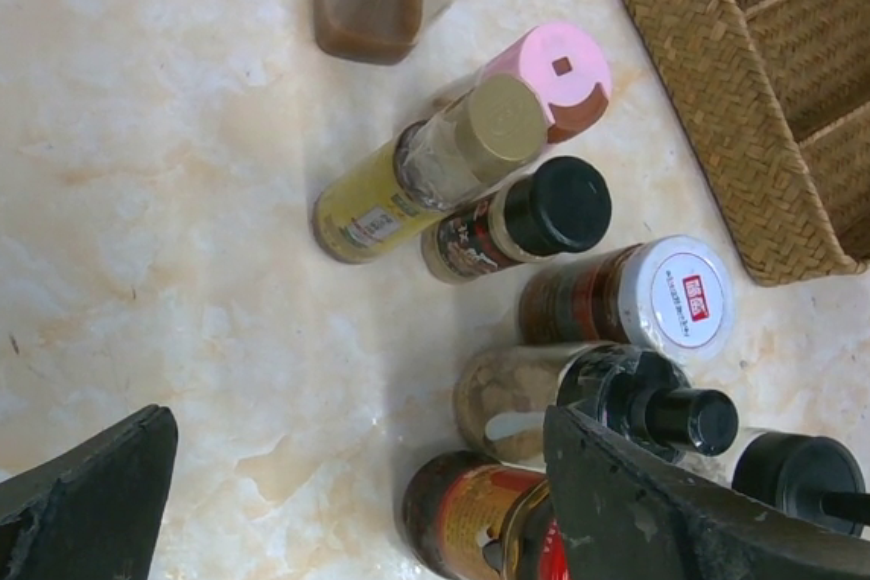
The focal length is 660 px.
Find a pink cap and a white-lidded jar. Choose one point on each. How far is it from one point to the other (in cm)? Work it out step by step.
Pink cap: pixel (552, 57), depth ~ 27.0 cm
White-lidded jar: pixel (642, 296), depth ~ 29.2 cm
Difference in the image plane ~ 10.8 cm
Depth difference = 29.2 - 27.0 = 2.2 cm
Straight-line distance = sqrt(difference in the image plane**2 + depth difference**2) = sqrt(10.8**2 + 2.2**2) = 11.0 cm
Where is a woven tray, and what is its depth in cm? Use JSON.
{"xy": [822, 64], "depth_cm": 48.4}
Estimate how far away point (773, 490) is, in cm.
29.8
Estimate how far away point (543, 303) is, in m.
0.356
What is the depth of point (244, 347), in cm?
32.6
